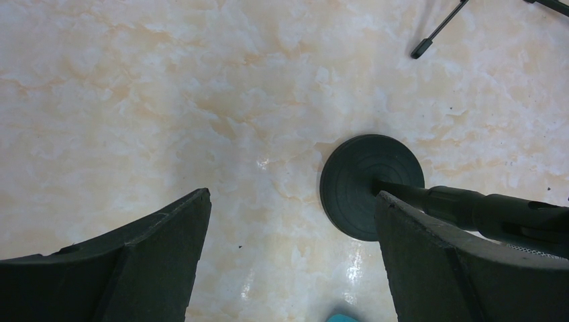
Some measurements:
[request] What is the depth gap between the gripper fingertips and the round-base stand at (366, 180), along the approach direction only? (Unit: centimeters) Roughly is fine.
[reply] 9 centimeters
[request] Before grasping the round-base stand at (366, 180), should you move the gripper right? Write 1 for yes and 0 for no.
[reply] 1
